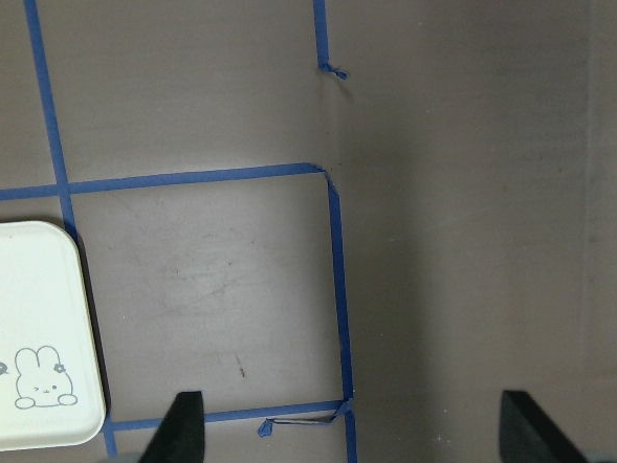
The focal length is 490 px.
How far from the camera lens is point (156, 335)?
1.534 feet

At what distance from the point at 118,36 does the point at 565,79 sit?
0.392 metres

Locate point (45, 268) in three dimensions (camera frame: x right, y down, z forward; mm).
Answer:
(-240, 34, 449)

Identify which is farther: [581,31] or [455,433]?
[455,433]

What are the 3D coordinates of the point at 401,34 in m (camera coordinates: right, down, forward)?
(0.081, -0.171, 0.417)

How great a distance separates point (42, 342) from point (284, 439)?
0.252 meters

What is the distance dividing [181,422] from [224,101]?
0.343m

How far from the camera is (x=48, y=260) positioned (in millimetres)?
447

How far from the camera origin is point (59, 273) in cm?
45.0

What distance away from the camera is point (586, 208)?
45.4 cm

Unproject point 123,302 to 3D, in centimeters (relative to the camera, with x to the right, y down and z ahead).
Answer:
(-17.4, 6.6, 46.0)

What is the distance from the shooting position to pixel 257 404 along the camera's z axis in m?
0.485

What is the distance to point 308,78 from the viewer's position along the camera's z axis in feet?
1.387

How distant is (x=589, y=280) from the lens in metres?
0.469

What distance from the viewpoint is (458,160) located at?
441mm

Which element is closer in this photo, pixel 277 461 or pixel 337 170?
pixel 337 170

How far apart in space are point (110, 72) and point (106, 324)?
229 mm

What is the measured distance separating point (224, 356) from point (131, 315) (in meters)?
0.096

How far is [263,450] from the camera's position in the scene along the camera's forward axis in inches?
19.51

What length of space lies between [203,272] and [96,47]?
21.5 centimetres
